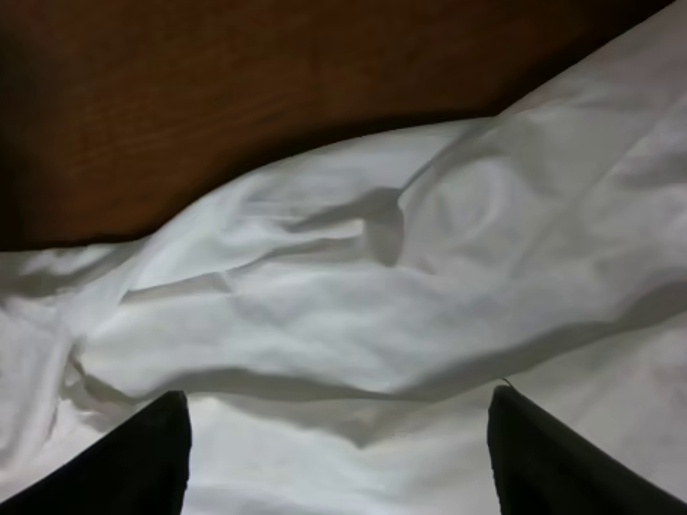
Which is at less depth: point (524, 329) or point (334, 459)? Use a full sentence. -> Checking point (524, 329) against point (334, 459), the one with less depth is point (524, 329).
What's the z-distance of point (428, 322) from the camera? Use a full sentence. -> The distance from the camera to point (428, 322) is 24.2cm.
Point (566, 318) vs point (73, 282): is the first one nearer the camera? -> yes
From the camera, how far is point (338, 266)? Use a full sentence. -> Point (338, 266) lies at roughly 25.0cm from the camera.
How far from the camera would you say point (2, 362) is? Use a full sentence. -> In camera coordinates, point (2, 362) has a depth of 35.8cm.
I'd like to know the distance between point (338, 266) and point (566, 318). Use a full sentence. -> The estimated distance from point (566, 318) to point (338, 266) is 11.4cm.
